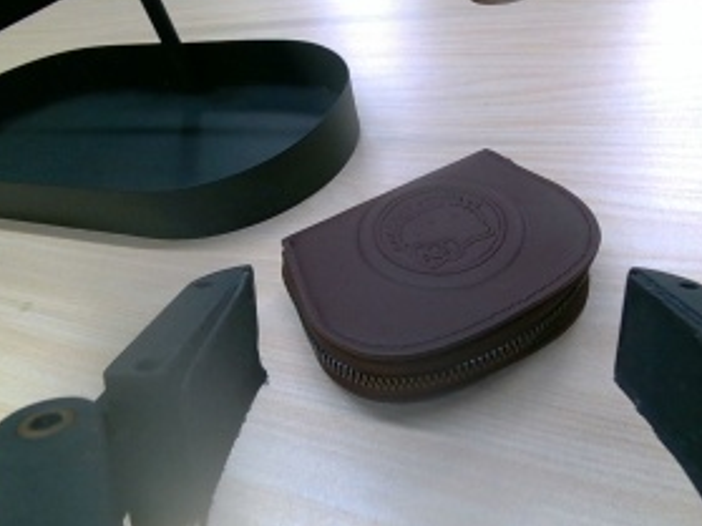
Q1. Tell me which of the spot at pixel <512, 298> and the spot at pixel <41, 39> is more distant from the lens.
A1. the spot at pixel <41, 39>

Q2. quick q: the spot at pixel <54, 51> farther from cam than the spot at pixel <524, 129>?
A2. yep

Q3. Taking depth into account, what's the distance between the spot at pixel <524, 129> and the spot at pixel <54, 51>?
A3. 0.468 m

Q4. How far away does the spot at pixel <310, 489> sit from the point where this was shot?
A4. 0.163 m

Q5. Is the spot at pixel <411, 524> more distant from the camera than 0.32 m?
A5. nope

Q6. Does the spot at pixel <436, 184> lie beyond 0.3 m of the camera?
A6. nope

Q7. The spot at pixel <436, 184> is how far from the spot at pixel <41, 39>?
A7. 0.535 m

